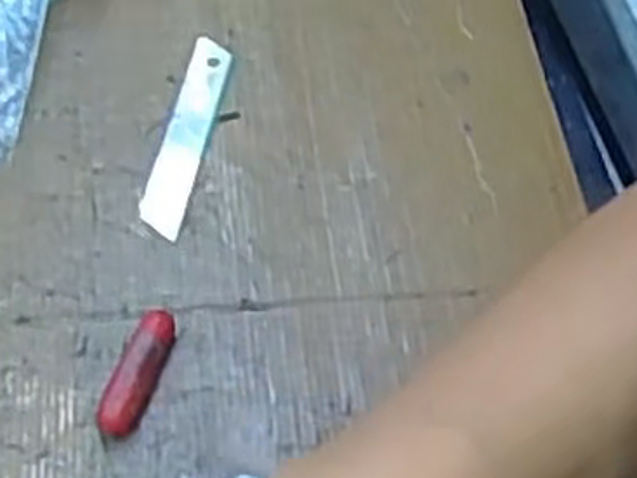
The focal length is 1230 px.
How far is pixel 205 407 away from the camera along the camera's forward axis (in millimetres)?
435

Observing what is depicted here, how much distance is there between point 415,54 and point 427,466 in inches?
9.85

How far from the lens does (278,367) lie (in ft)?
1.46

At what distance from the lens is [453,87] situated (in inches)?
20.74

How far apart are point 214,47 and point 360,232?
0.11m

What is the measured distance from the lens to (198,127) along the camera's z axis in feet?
1.65

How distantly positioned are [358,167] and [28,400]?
0.16 meters

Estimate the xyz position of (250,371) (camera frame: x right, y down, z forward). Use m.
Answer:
(-0.025, 0.047, 0.444)

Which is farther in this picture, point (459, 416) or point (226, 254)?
point (226, 254)

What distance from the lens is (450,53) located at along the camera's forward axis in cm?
53.9

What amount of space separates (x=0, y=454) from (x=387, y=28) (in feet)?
0.83

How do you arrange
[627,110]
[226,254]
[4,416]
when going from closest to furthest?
[4,416], [226,254], [627,110]

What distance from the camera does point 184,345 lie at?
0.45 metres

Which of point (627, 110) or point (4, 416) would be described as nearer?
point (4, 416)

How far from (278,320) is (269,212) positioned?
48mm

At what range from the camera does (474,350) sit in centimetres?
36.8

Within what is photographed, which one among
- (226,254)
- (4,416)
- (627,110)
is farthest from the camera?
(627,110)

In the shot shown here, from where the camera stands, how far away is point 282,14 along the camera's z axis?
0.55 metres

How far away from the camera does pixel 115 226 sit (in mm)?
476

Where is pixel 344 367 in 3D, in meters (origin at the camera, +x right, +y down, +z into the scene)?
(0.009, 0.045, 0.447)

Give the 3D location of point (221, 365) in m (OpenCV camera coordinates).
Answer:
(-0.035, 0.045, 0.445)

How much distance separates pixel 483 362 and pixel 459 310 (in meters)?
0.10
